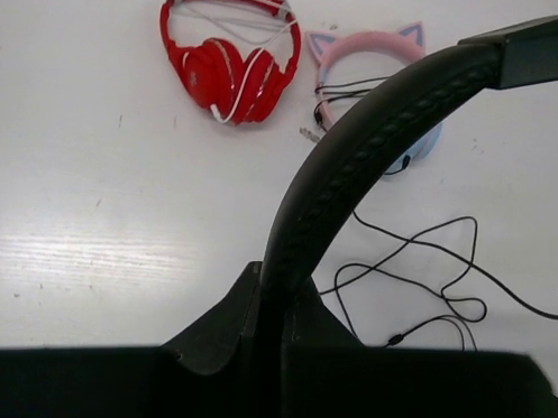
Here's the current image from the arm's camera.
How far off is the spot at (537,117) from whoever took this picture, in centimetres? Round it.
About 69 cm.
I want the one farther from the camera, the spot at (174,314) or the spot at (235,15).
The spot at (235,15) is the more distant one.
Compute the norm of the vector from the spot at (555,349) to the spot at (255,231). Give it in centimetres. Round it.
approx 48 cm
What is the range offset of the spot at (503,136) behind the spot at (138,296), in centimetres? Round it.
Close to 15 cm.
